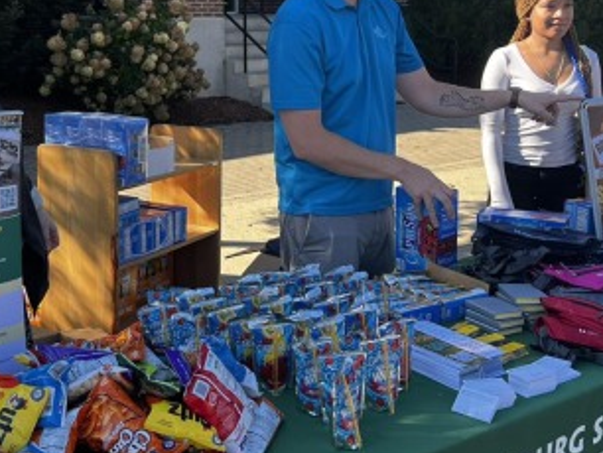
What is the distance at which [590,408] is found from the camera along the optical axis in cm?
222

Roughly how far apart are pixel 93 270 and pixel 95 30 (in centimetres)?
663

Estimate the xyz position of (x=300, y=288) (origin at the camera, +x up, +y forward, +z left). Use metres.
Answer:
(-0.16, 2.35, 0.00)

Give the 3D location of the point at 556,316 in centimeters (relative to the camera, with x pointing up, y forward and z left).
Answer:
(-24, 249, -68)

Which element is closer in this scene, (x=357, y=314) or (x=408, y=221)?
(x=357, y=314)

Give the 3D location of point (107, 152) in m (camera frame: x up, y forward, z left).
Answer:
(0.33, 3.90, 0.86)

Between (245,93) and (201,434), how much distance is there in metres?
11.2

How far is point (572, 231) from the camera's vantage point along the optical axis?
3.22m

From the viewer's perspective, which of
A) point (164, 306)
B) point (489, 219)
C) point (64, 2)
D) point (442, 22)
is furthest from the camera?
point (442, 22)

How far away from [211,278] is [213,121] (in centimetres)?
698

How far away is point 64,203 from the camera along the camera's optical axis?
13.5 feet

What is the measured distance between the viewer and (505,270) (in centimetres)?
291

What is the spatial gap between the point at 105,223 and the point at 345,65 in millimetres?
1693

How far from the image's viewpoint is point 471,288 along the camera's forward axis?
2664mm

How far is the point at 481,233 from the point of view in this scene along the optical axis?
3239mm

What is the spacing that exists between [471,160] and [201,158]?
5.47 meters

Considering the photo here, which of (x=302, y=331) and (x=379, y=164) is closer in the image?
(x=302, y=331)

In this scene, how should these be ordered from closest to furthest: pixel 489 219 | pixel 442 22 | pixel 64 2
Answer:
pixel 489 219, pixel 64 2, pixel 442 22

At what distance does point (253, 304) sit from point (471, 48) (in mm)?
13610

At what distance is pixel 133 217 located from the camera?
416 centimetres

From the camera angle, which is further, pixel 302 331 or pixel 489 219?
pixel 489 219

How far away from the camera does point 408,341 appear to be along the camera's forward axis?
2.21 meters

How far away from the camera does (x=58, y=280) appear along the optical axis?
423 cm
